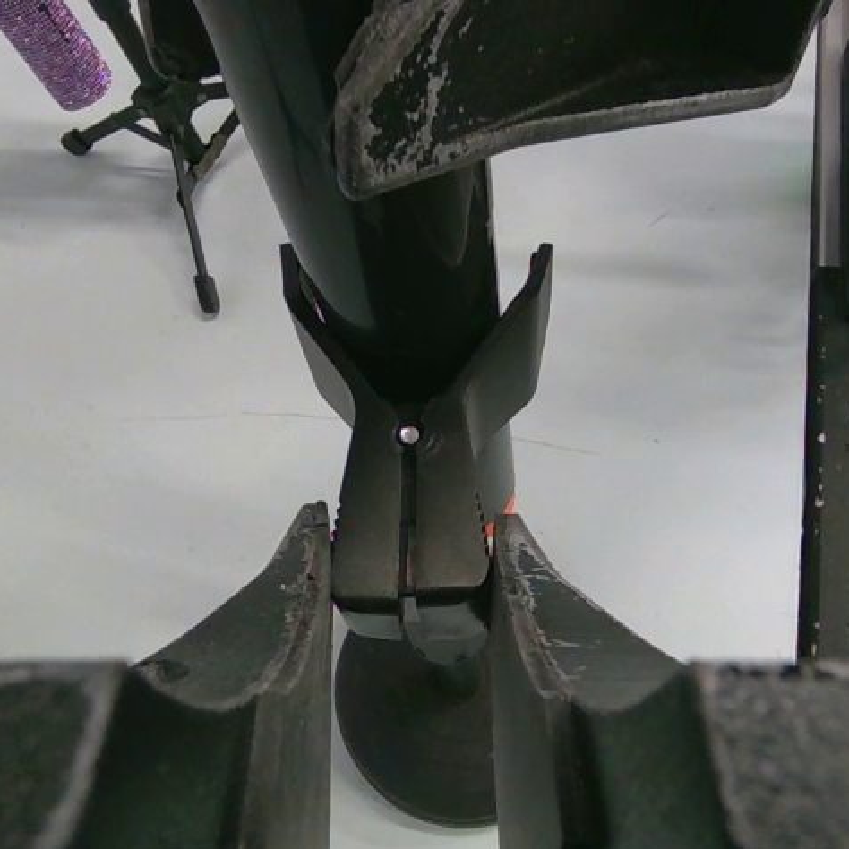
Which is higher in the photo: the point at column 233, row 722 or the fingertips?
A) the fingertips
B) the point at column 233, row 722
A) the fingertips
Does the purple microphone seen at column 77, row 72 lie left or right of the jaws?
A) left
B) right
A) left
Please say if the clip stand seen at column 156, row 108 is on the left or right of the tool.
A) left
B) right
A) left
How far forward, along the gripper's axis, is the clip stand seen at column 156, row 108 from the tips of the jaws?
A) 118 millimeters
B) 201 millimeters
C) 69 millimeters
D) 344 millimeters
D) 344 millimeters
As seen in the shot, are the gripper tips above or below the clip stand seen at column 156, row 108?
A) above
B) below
B) below
